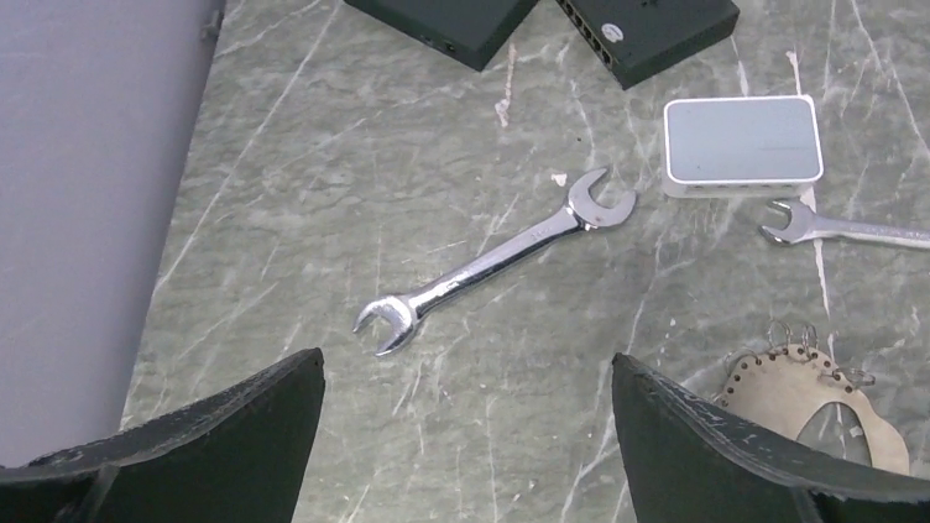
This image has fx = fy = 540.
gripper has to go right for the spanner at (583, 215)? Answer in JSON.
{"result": true}

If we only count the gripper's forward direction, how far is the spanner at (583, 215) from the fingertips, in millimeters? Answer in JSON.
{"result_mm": 213}

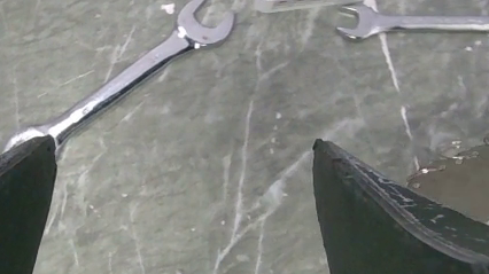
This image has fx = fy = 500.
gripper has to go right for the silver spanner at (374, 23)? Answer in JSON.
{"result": true}

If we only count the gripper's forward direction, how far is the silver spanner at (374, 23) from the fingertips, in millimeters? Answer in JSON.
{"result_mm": 233}

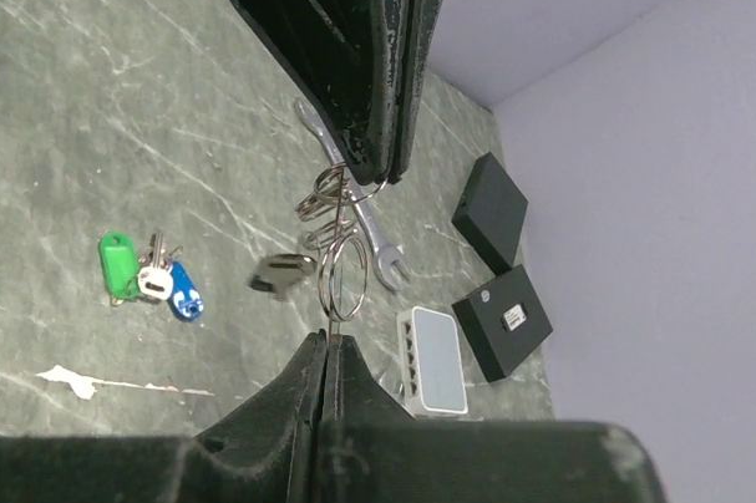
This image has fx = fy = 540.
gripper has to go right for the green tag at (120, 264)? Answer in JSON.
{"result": false}

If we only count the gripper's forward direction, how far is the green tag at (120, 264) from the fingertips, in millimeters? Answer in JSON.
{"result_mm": 161}

